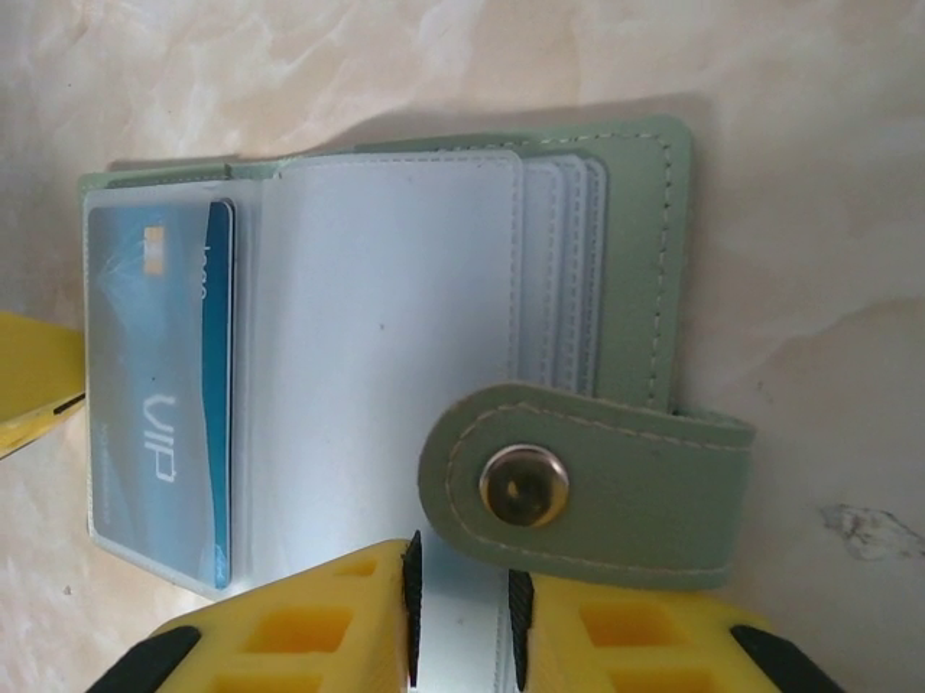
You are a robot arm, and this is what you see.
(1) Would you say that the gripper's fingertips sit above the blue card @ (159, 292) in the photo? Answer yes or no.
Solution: No
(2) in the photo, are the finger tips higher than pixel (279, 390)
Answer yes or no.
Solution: No
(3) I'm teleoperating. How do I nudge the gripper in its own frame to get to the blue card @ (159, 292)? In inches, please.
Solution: Left: 2.7 inches, up: 1.1 inches, forward: 2.1 inches
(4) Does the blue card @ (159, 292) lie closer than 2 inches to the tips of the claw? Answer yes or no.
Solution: No
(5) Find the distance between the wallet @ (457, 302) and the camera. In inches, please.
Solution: 3.5 inches
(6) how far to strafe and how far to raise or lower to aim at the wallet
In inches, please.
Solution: Left: 0.1 inches, up: 1.6 inches
